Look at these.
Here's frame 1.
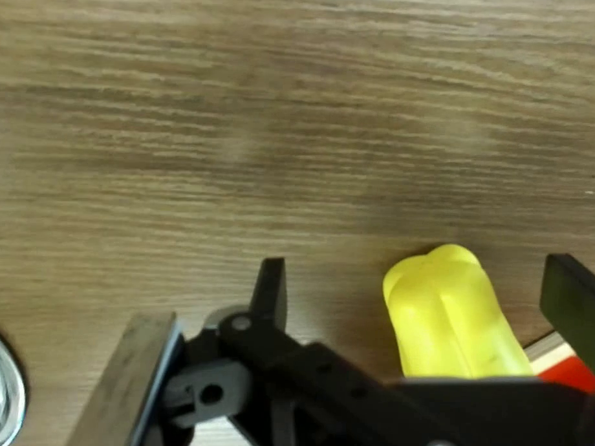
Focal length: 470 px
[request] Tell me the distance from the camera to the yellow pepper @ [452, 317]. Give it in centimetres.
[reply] 16.6
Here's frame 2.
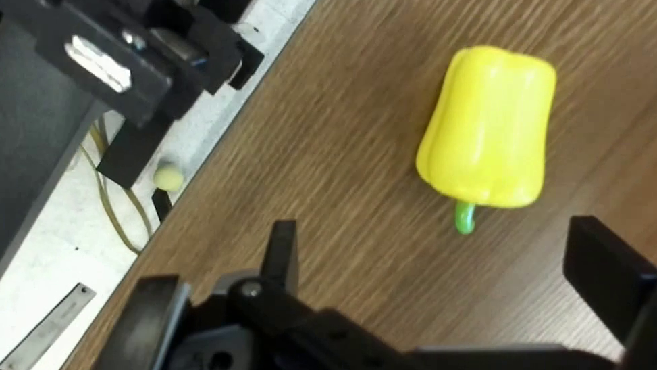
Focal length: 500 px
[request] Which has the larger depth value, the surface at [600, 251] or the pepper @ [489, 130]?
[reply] pepper @ [489, 130]
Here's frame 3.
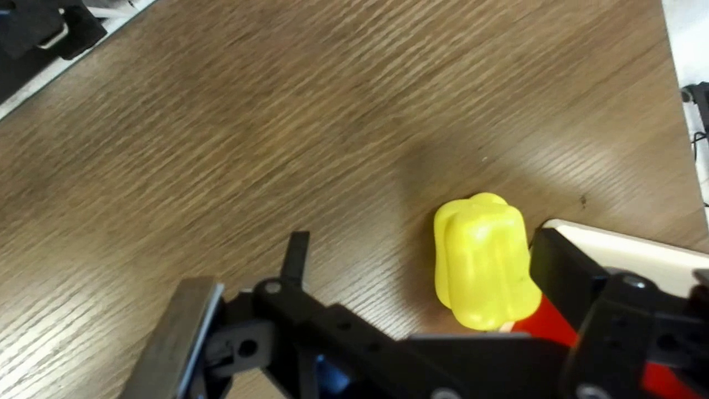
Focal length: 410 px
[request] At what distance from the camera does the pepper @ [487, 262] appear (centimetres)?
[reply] 20.2
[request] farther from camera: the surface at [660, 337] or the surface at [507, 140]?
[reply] surface at [507, 140]
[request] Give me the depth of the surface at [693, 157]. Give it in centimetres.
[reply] 24.3
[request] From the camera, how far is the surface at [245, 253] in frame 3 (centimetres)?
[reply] 20.2
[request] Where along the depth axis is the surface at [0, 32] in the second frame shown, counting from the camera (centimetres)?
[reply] 20.1
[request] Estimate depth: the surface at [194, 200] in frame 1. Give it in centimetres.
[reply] 18.5
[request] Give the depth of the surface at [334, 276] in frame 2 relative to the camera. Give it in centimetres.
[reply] 24.7
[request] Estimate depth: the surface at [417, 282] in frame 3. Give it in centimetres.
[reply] 23.5
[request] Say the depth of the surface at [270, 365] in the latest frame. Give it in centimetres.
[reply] 11.4
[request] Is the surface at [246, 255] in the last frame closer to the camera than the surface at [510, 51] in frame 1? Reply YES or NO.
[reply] NO
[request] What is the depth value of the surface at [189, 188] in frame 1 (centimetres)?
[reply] 18.4
